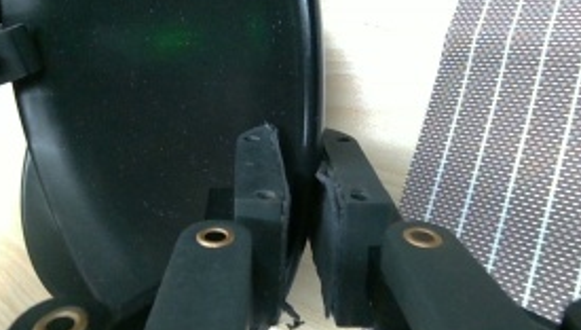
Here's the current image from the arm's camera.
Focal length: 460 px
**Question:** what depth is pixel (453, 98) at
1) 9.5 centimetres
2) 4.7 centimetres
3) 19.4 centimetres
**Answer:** 3)

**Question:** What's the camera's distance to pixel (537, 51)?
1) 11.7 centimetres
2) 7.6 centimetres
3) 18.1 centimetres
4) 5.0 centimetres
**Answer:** 3)

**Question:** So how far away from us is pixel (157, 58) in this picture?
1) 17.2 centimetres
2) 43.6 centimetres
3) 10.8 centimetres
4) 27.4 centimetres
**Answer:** 1)

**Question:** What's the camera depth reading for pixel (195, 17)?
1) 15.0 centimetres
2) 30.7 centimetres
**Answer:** 1)

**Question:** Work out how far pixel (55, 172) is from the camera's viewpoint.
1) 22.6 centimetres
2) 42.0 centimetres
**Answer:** 1)

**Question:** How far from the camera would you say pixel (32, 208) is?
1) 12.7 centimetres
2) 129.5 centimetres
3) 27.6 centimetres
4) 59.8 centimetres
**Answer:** 3)

